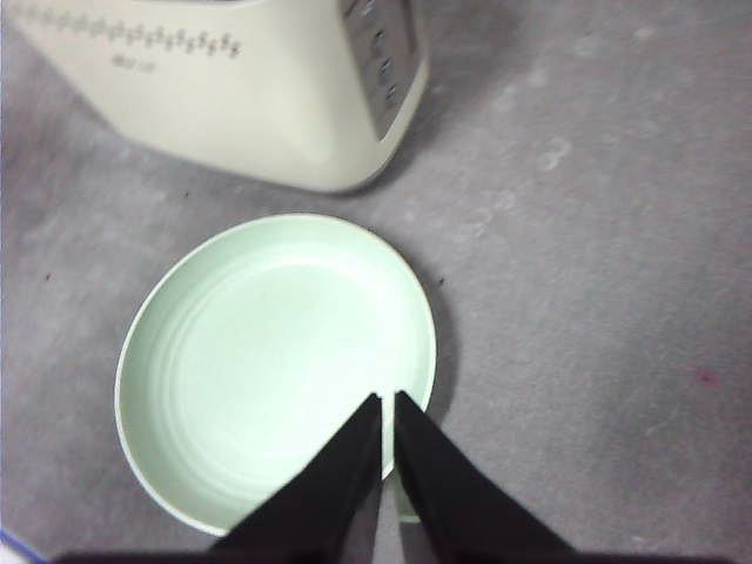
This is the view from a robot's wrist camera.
Operator: Point to a plate. Write missing for anything that's not in the picture.
Robot: (x=270, y=364)
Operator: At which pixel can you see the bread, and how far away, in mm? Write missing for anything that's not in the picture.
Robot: missing
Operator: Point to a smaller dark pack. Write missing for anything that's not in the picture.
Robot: missing
